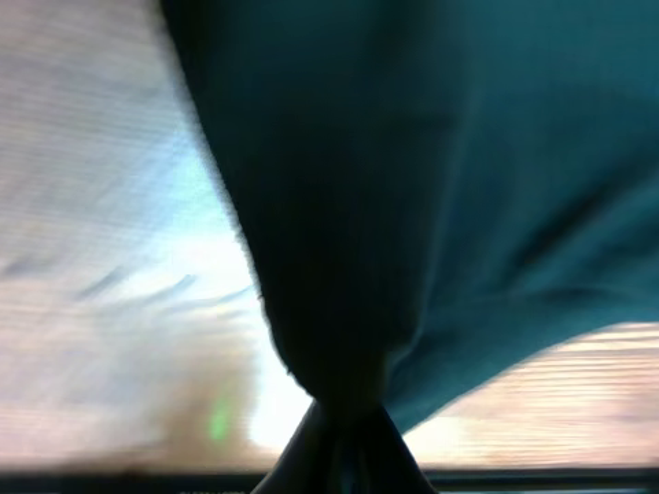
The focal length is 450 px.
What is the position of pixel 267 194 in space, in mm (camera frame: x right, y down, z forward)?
(-25, -21, 182)

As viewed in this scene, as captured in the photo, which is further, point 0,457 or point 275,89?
point 0,457

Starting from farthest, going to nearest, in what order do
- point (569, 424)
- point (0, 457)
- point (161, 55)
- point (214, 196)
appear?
1. point (569, 424)
2. point (0, 457)
3. point (214, 196)
4. point (161, 55)

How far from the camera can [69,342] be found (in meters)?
0.23

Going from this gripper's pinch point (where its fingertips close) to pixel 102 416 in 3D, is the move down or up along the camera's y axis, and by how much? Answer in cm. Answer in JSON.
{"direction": "down", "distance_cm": 7.1}

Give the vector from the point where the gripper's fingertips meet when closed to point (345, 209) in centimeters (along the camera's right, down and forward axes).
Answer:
(0.3, -5.0, 9.3)

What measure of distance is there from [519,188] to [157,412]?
9.75 inches

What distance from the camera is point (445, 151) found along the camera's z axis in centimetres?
18.1

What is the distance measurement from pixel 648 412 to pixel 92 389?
400 mm

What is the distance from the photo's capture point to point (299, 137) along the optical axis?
0.17m

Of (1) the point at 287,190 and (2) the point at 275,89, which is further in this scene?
(1) the point at 287,190

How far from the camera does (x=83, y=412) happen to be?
0.902 ft

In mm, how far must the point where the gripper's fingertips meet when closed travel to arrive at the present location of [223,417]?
224

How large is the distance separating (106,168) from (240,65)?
0.06 metres

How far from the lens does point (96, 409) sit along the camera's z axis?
0.903 feet

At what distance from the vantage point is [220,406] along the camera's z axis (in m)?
0.28

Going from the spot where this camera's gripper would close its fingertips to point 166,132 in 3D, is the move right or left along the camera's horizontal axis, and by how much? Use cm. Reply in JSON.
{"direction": "left", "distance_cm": 6.1}

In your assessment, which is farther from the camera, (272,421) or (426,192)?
(272,421)

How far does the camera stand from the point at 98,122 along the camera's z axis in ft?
0.52

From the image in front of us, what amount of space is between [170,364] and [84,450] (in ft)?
0.39

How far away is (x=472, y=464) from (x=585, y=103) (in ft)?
1.03

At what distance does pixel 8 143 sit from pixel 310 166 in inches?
4.20

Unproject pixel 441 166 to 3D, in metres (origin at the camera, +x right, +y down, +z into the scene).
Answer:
(0.047, -0.034, 0.184)

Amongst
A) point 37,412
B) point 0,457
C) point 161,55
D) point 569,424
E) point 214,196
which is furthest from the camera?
point 569,424

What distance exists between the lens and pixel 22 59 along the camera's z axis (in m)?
0.14

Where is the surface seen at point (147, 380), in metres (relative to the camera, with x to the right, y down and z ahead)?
(-0.104, 0.077, 0.259)

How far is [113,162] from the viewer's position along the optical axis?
16.8 centimetres
